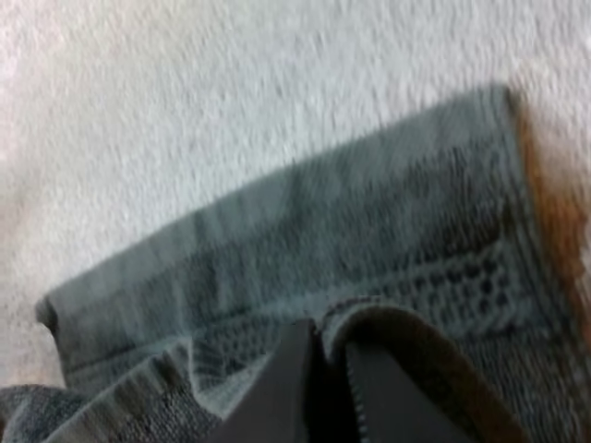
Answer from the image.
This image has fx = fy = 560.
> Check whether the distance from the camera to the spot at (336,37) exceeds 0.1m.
yes
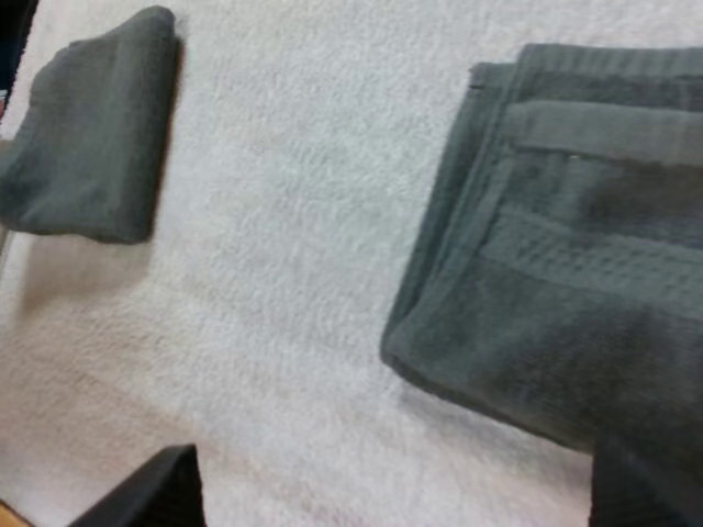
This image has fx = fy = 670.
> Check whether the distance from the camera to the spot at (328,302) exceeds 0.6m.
no
